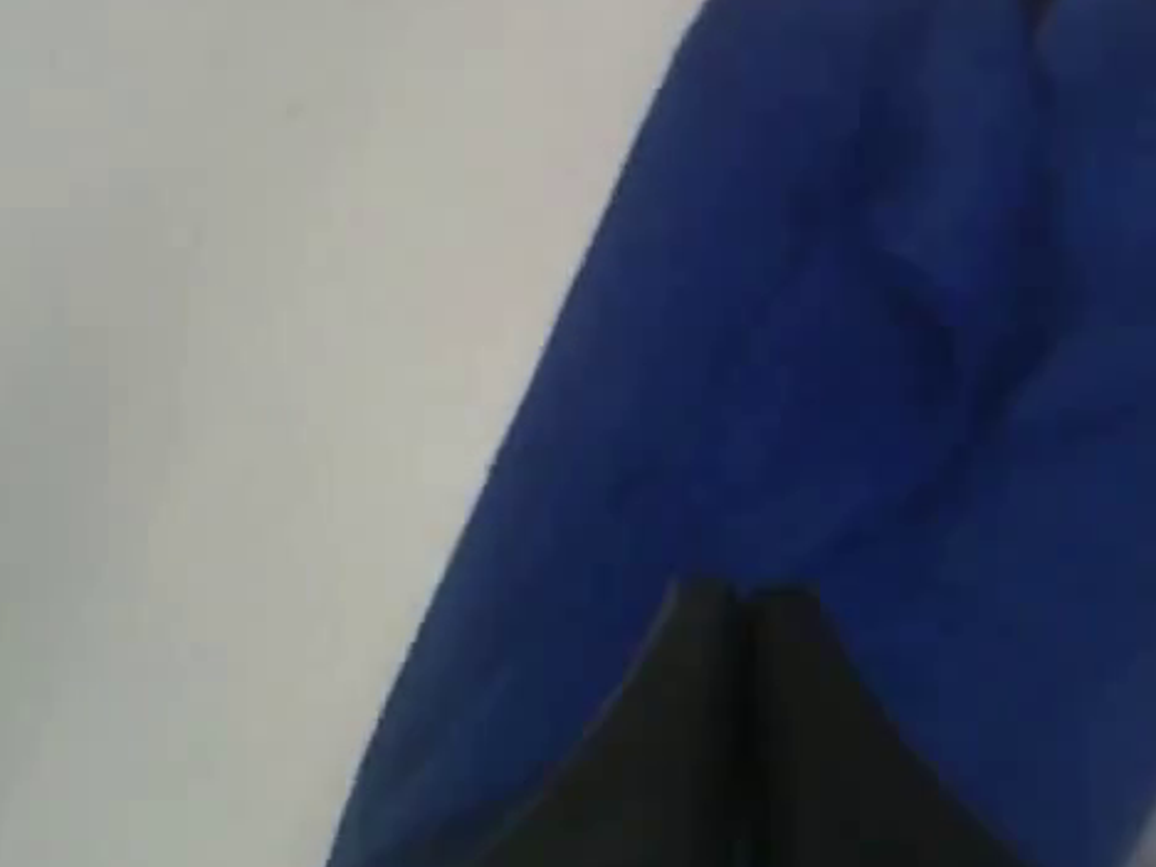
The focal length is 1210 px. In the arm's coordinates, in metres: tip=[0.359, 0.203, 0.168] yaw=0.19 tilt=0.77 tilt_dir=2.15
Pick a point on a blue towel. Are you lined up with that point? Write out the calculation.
Blue towel: at (1018, 287)
Where the gripper would land, going straight down: (966, 738)
Offset right in the picture ≈ 0.017 m
Offset up in the picture ≈ 0.100 m
Picture right, in the arm's axes = (cos(yaw), sin(yaw)) = (cos(0.19), sin(0.19)) = (0.982, 0.189)
Picture up, in the arm's axes = (-sin(yaw), cos(yaw)) = (-0.189, 0.982)
Move = offset right * picture right + offset up * picture up = 0.017 * (0.982, 0.189) + 0.100 * (-0.189, 0.982) = (-0.002, 0.101) m
Goal = tip + move = (0.359, 0.203) + (-0.002, 0.101) = (0.357, 0.304) m
Length of the move = sqrt((-0.002)^2 + 0.101^2) = 0.101 m
Lined up (within 0.02 m)? 0.101 >= 0.02, so no
